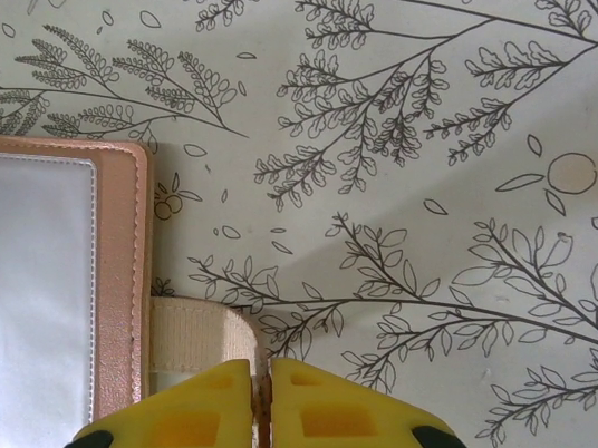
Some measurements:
> With the least rotation, the arm should get the wallet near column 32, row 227 off the edge of the image. Should the camera yaw left or right?
A) left
B) right
B
> Would pushing the wallet toward the gripper mean moving it leftward in the camera's view?
A) yes
B) no
B
